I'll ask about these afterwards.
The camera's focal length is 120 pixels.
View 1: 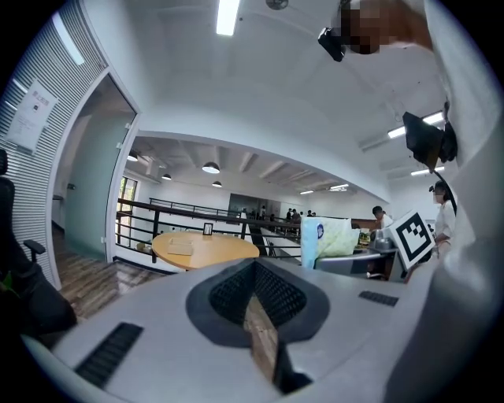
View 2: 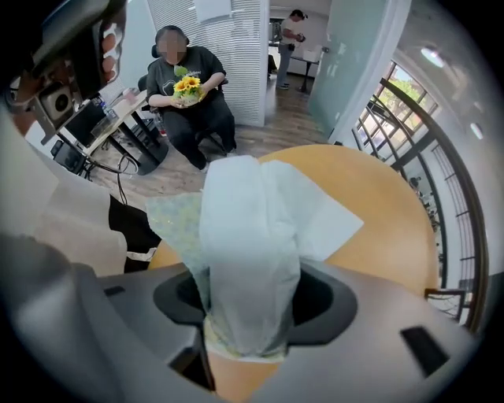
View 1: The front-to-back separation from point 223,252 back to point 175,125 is 0.57 meters.
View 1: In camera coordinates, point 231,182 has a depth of 6.34 meters.
